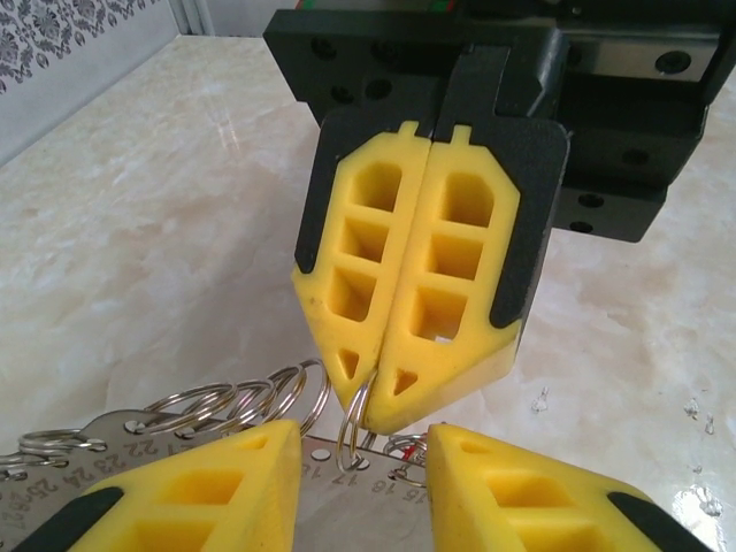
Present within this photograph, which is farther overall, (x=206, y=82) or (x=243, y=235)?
(x=206, y=82)

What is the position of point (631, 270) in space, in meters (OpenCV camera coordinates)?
(0.170, -0.006, 0.281)

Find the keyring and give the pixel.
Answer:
(344, 442)

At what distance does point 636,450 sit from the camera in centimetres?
20.9

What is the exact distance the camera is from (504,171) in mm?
86

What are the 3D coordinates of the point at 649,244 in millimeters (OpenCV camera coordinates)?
(190, -23, 295)

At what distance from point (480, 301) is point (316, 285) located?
0.115ft

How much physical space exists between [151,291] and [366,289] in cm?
24.5

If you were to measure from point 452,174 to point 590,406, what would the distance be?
0.611ft

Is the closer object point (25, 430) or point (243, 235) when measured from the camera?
point (25, 430)

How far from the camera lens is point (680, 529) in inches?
2.25

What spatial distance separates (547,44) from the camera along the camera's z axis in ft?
0.28

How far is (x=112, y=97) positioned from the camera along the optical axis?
19.99 inches

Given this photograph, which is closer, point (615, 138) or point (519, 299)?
point (519, 299)

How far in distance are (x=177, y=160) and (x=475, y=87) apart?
1.233 ft

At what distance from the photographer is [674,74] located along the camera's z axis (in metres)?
0.09

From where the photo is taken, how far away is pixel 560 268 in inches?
11.29

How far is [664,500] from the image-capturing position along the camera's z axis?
0.19 meters
